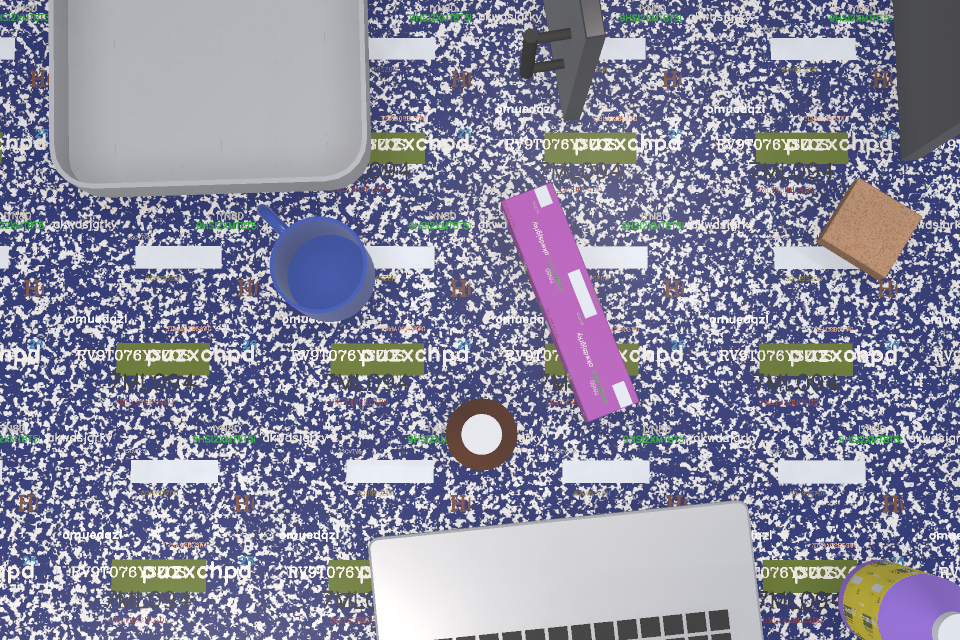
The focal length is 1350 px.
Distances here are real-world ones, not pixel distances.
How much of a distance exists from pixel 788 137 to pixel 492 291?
0.286m

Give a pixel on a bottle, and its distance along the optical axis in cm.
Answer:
[481, 434], 99.6 cm

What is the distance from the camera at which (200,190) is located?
1131 millimetres

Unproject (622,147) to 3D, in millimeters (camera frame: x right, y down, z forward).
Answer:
(122, -148, 1153)

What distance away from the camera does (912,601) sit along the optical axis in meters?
0.979

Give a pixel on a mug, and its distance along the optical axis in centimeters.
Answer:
(320, 266), 114.1 centimeters

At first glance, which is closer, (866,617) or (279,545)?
(866,617)

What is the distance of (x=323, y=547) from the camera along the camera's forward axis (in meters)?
1.125

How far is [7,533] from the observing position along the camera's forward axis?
112.6cm

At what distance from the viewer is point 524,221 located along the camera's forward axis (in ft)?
3.638

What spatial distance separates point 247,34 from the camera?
1.158 metres

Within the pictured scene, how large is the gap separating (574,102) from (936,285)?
34.8 cm

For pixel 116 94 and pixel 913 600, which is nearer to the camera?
pixel 913 600

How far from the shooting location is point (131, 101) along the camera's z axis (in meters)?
1.154

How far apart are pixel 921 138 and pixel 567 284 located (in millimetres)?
311

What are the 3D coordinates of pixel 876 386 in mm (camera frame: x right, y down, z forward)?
(335, 56, 1136)

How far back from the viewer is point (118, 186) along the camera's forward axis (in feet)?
3.634

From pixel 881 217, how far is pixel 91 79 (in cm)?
68.0
